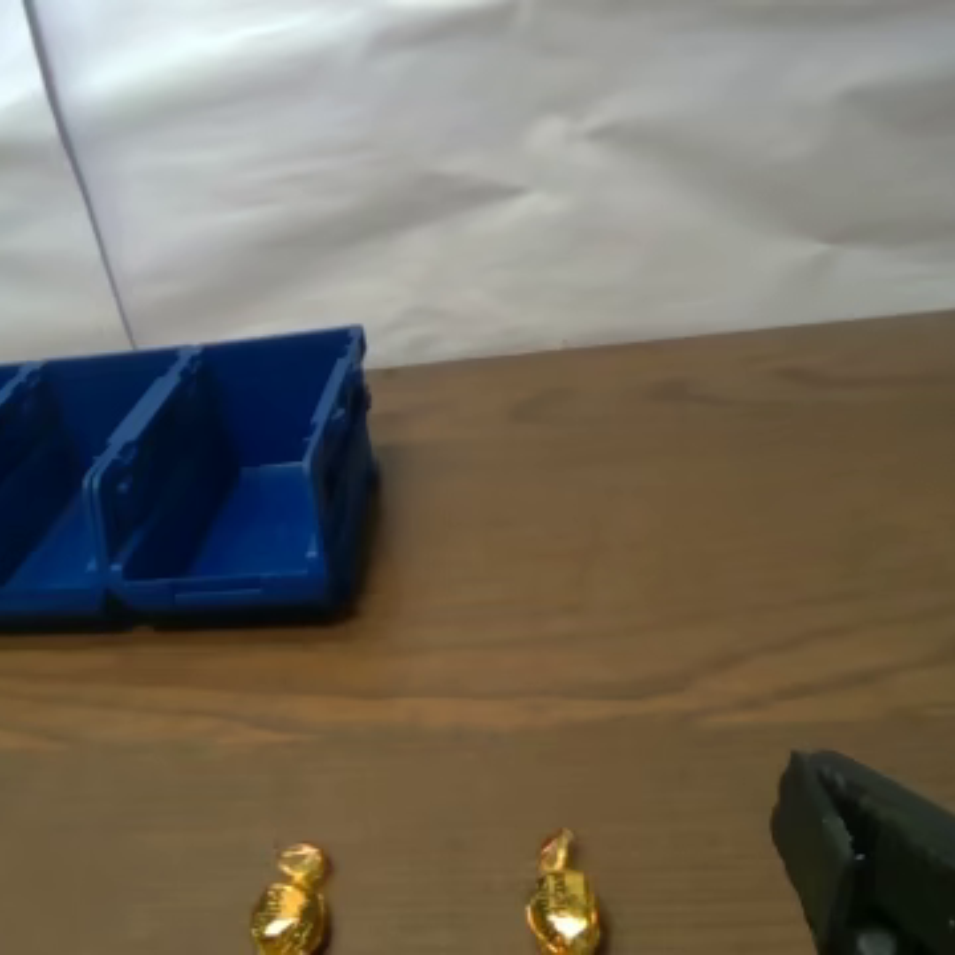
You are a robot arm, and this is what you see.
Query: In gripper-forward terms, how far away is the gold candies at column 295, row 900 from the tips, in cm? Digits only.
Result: 9.3
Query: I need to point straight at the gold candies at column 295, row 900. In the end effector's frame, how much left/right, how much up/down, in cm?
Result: 2.8 to the left, then 15.5 down
